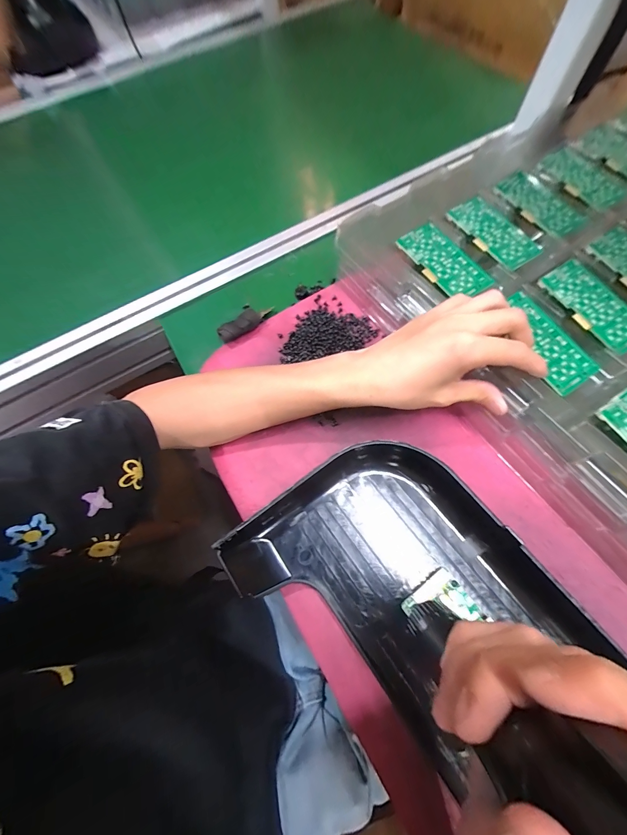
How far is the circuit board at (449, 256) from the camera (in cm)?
30.5
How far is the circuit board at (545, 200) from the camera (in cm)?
33.1
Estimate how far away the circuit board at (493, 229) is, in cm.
31.8
